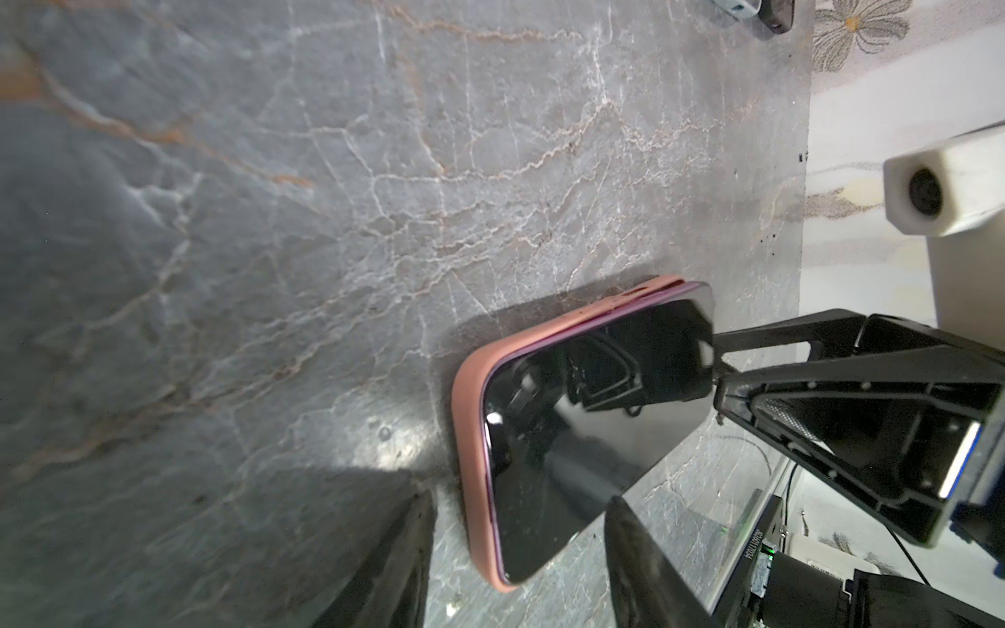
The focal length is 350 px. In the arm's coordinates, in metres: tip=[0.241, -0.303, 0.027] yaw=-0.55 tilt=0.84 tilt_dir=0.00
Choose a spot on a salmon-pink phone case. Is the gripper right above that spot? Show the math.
Salmon-pink phone case: at (467, 425)
Where the gripper would land: (493, 500)
Offset right in the image ≈ -0.006 m
Offset up in the image ≈ 0.021 m
Image right, in the arm's axes = (cos(yaw), sin(yaw)) = (cos(-0.55), sin(-0.55)) = (0.853, -0.523)
Image up, in the arm's axes = (-sin(yaw), cos(yaw)) = (0.523, 0.853)
Move = offset right × image right + offset up × image up = -0.006 × (0.853, -0.523) + 0.021 × (0.523, 0.853) = (0.006, 0.021) m
Target = tip + move = (0.241, -0.303) + (0.006, 0.021) = (0.247, -0.282) m
Distance to move = √(0.006² + 0.021²) = 0.022 m
Lined up (within 0.02 m)? 0.022 ≥ 0.02, so no
